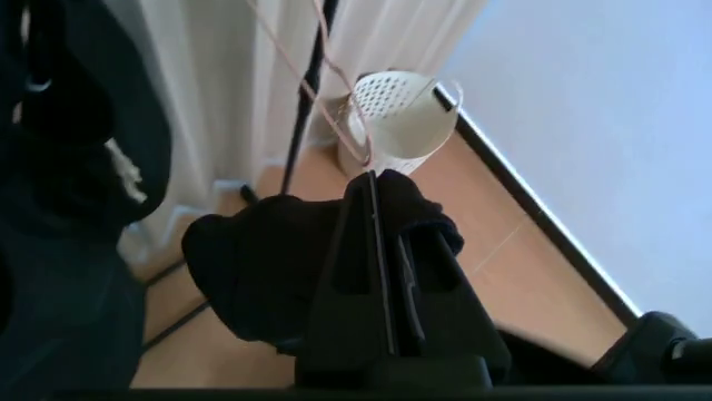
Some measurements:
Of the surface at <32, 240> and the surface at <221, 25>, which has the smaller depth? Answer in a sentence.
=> I'd say the surface at <32, 240>.
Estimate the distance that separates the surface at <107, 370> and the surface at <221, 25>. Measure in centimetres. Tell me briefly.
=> roughly 60.3 centimetres
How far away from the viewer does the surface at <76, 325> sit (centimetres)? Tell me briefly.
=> 32.5 centimetres or so.
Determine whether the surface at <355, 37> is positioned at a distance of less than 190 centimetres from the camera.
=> Yes.
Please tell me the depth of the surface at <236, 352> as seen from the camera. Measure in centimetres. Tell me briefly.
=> 117.2 centimetres from the camera.
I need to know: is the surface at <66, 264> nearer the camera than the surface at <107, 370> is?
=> Yes.
